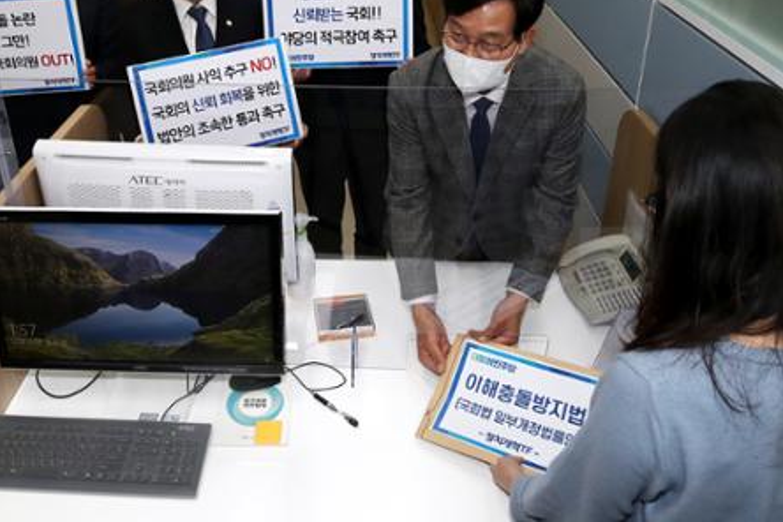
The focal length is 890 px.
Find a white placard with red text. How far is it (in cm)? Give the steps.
Pixel: (219, 97)
Opposite edges: (136, 97), (295, 96)
Apparent size = √((295 - 136)² + (97 - 96)²) = 159 px
Real size ≈ 35.9 cm
Distance from the camera = focal length × real size / apparent size = 890 × 35.9 / 159 = 200.9 cm
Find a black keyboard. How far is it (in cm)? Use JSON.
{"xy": [90, 455], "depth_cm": 161.9}
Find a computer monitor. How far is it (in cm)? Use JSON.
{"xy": [133, 288], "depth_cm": 162.6}
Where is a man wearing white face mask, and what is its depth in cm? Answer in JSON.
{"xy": [482, 149], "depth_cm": 206.5}
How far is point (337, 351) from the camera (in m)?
1.872
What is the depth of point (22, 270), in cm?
162.2
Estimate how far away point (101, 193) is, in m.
1.766
